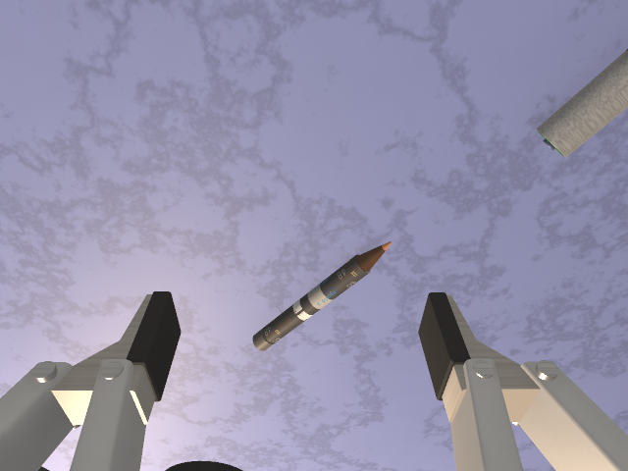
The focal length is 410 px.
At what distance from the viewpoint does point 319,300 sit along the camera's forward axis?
9.57 inches

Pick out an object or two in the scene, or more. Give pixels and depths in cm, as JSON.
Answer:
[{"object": "marker", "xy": [318, 297], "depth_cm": 24.3}, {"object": "battery", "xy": [589, 109], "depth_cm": 17.2}]

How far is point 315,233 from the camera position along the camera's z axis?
0.751 ft

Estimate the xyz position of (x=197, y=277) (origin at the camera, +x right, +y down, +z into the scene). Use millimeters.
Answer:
(-69, 25, 247)

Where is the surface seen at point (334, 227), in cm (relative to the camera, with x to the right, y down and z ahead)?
(1.1, -0.5, 22.7)

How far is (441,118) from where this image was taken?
0.625ft

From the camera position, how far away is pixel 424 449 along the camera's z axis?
377 millimetres

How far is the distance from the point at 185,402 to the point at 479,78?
30.2 cm

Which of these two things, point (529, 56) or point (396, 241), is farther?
point (396, 241)

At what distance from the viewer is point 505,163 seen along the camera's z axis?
0.205 m

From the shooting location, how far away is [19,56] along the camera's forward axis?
0.566 feet

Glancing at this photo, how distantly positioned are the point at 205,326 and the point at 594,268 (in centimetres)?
24.3

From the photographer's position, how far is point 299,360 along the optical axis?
29.6 cm

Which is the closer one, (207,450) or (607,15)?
(607,15)

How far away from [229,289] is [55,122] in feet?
0.412

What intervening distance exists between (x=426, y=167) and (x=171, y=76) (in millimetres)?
125

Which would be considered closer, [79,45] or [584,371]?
[79,45]

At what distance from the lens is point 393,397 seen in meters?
0.326
